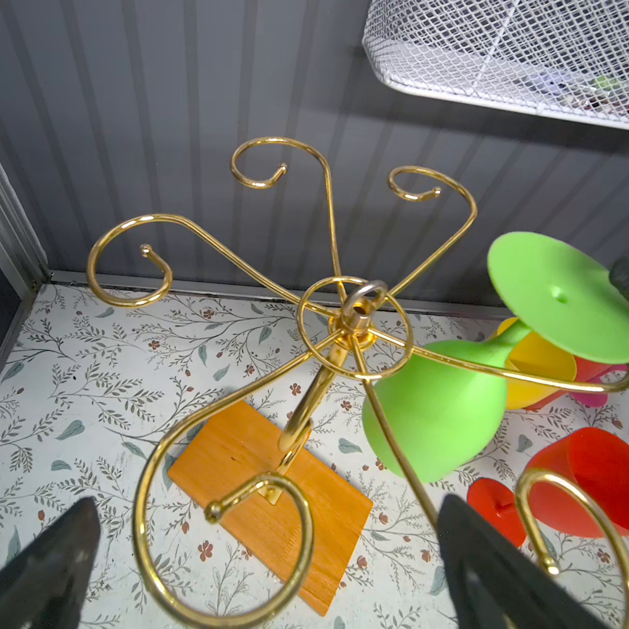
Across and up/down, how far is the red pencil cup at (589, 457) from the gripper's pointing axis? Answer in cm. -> Shift 32.8 cm to the right and 19.1 cm down.
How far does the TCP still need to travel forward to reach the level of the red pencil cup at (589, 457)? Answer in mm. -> About 192 mm.
